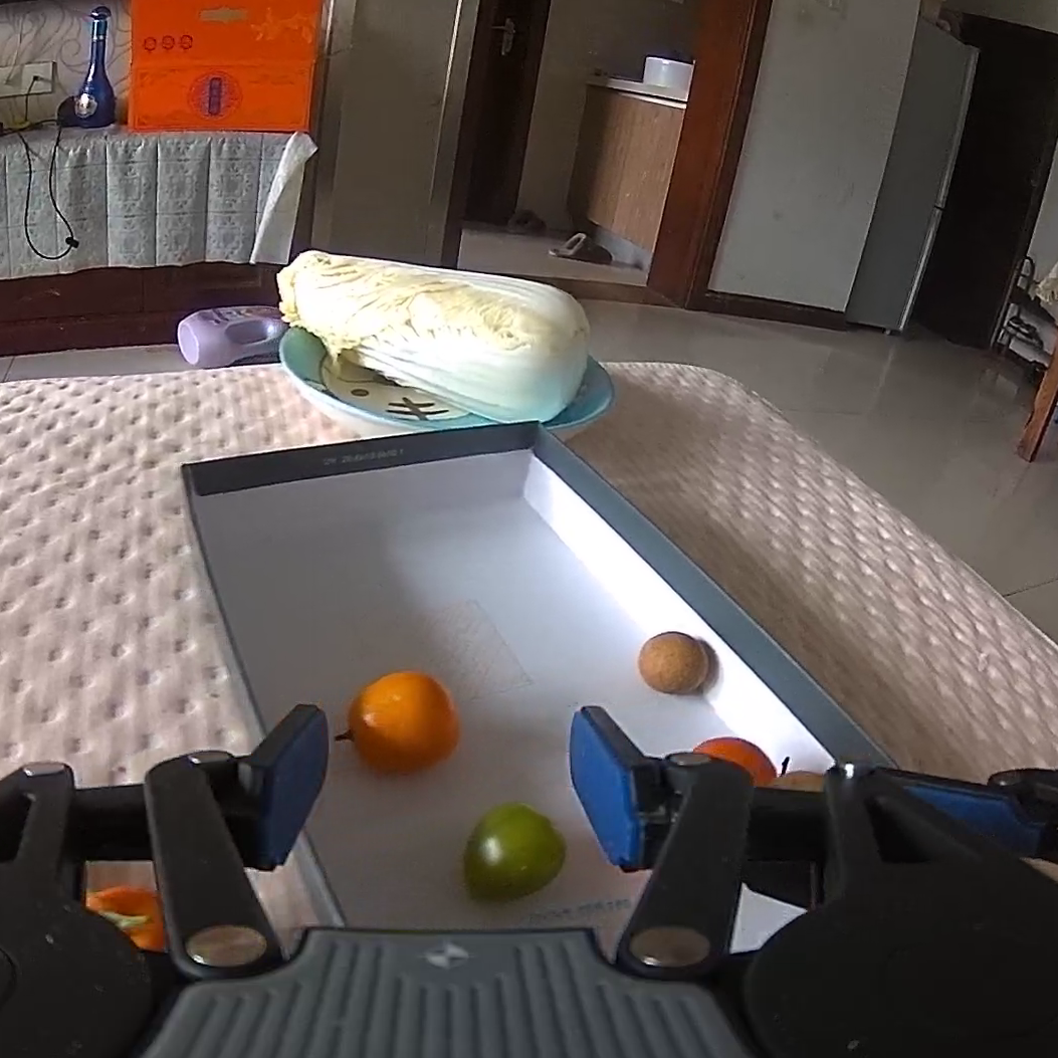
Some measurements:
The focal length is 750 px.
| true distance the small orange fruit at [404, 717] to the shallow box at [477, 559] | 123mm. |
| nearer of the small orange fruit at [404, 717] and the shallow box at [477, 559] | The small orange fruit. |
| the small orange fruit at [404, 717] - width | 32mm. |
